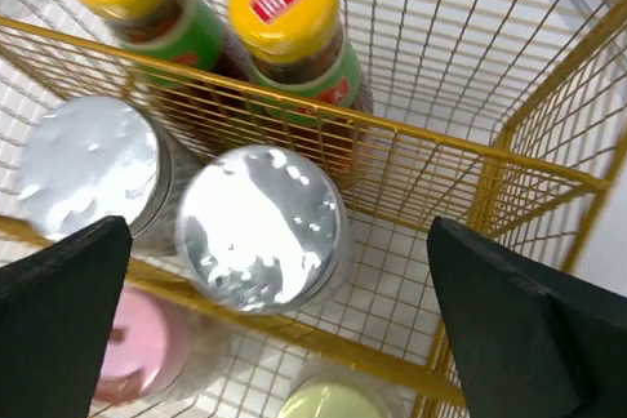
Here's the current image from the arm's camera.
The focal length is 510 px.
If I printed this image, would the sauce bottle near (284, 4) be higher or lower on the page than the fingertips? In the image, the sauce bottle near (284, 4) appears higher than the fingertips.
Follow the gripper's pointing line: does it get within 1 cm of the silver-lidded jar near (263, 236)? no
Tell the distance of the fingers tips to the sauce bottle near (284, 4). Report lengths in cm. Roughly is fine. Distance from the claw tips to the sauce bottle near (284, 4) is estimated at 6 cm.
